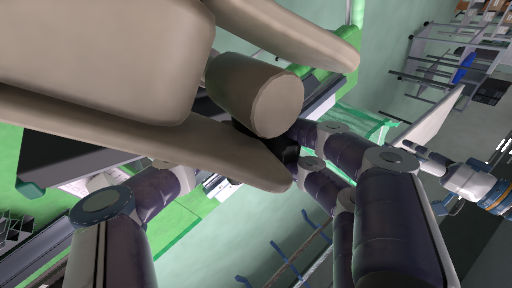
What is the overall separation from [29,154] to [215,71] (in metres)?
0.271

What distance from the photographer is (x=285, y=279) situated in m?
7.137

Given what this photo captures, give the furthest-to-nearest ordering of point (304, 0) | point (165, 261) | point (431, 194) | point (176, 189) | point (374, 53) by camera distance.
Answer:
point (431, 194) > point (374, 53) > point (165, 261) > point (304, 0) > point (176, 189)

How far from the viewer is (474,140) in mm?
9463

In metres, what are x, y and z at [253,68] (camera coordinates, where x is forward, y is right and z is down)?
(0.086, -0.001, -0.033)

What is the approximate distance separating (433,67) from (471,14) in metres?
0.995

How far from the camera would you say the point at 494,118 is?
32.223 feet

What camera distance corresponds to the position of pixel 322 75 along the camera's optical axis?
3.880ft

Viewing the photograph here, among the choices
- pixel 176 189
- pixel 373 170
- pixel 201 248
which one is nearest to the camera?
pixel 373 170

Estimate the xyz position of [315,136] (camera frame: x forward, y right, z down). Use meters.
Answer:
(0.103, 0.031, -0.004)

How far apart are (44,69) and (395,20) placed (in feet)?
13.417

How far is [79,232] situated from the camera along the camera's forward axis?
0.211 ft

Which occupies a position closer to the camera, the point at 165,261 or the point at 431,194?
the point at 165,261

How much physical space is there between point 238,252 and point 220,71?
413.6 cm

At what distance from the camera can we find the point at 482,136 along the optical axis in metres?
9.467

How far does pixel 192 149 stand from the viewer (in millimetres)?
64

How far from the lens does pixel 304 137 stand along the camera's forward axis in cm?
10.8

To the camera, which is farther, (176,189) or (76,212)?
(176,189)

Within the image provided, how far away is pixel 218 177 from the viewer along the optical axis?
1021mm

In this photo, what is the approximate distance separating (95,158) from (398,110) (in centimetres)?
653.9

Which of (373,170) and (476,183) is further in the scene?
(476,183)

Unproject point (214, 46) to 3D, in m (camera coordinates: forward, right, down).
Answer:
(1.562, -0.328, -0.771)

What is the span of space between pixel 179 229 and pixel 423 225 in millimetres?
1228
